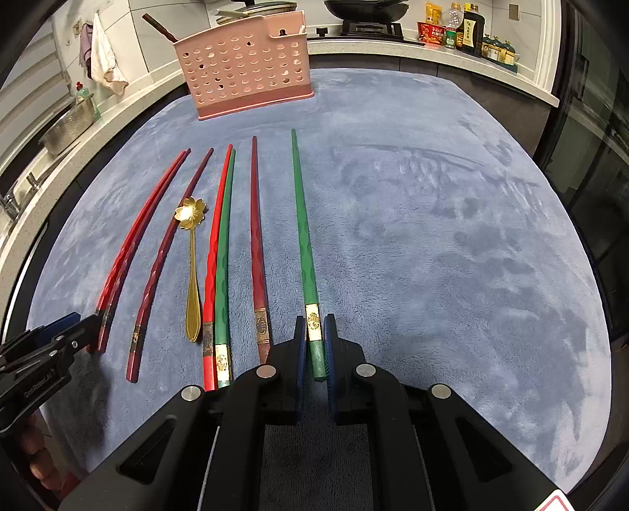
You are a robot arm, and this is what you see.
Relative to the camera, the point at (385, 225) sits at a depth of 15.7 centimeters.
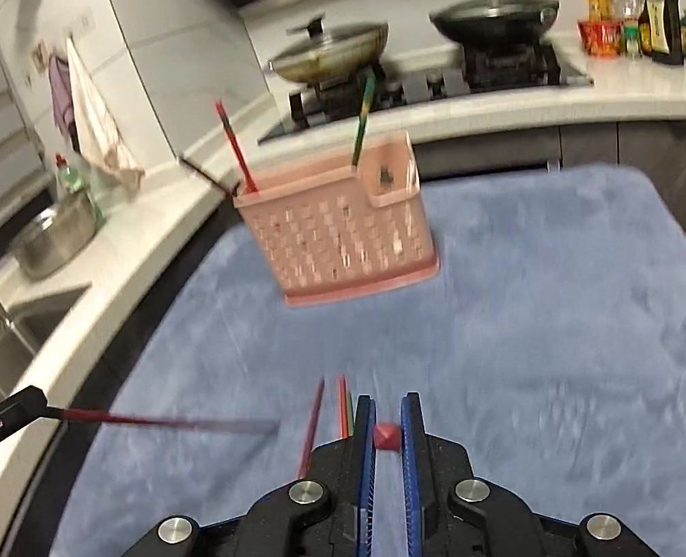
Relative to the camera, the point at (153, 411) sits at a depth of 44.3 centimeters.
